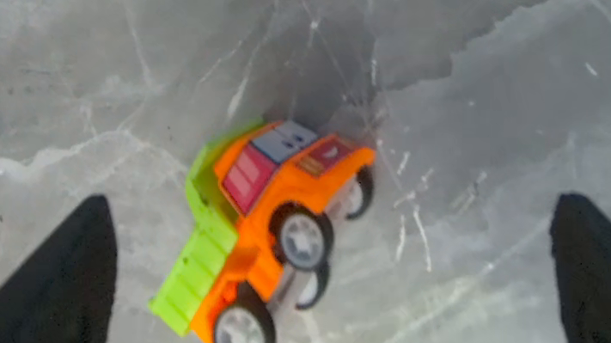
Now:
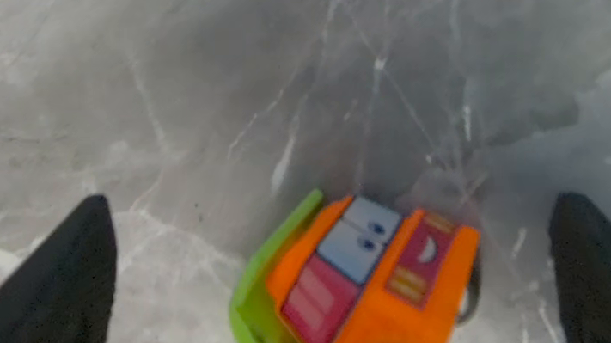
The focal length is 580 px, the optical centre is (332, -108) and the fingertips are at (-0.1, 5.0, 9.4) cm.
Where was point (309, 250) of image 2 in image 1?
[246, 142]
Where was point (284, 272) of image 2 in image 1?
[226, 157]
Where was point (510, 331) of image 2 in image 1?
[392, 229]
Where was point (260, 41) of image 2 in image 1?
[228, 3]
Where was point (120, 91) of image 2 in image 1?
[118, 36]
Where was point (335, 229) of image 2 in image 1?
[267, 133]
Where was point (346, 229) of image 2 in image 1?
[275, 134]
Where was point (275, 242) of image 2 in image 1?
[223, 140]
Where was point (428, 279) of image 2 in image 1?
[327, 166]
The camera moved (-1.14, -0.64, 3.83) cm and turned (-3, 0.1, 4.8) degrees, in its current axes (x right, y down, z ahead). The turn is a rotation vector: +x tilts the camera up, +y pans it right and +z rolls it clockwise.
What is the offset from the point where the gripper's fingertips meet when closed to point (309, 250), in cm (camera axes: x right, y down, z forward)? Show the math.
Same point in image 1: (246, 142)
Lens distortion: small
Without the rotation = (246, 142) rotated by (3, -0.1, -4.8) degrees = (266, 113)
Shift in y = 113 - 250 = -137 px
Pixels from centre = 113 - (-108) = 221 px
Depth = (focal length · move down - pixels from centre · move ahead) / shift = (580 · (-0.64) - 221 · 3.83) / (-137) = (-371.2 - 846.43) / (-137) = -1217.63 / (-137) = 8.9 cm
Right of the camera ≈ -0.3 cm
Down from the camera ≈ 5.2 cm
Offset = (right, down, depth) - fingertips = (-0.3, 5.2, 8.9) - (-0.1, 5.0, 9.4) = (-0.2, 0.2, -0.5) cm
Would closing now pinch that exact spot? yes
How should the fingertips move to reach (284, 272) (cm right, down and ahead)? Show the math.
Same point in image 1: (226, 157)
Lens distortion: small
Without the rotation = (226, 157) rotated by (3, -0.1, -4.8) degrees = (248, 129)
Shift in y = 129 - 272 = -143 px
Pixels from centre = 129 - (-108) = 237 px
Depth = (focal length · move down - pixels from centre · move ahead) / shift = (580 · (-0.64) - 237 · 3.83) / (-143) = (-371.2 - 907.71) / (-143) = -1278.91 / (-143) = 8.9 cm
Right of the camera ≈ -0.7 cm
Down from the camera ≈ 5.5 cm
Offset = (right, down, depth) - fingertips = (-0.7, 5.5, 8.9) - (-0.1, 5.0, 9.4) = (-0.6, 0.5, -0.5) cm
Would closing now pinch that exact spot? yes
